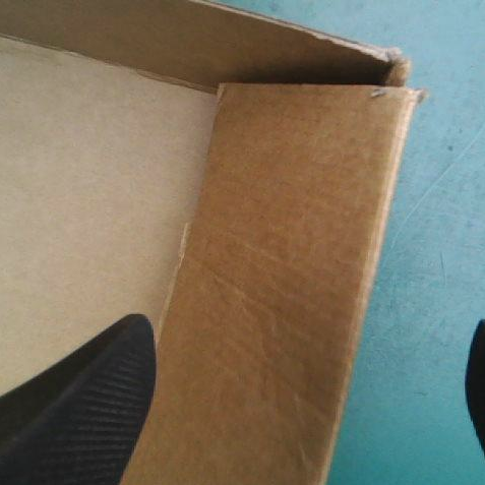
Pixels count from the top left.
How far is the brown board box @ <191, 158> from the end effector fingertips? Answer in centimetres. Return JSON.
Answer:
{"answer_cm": 14.3}
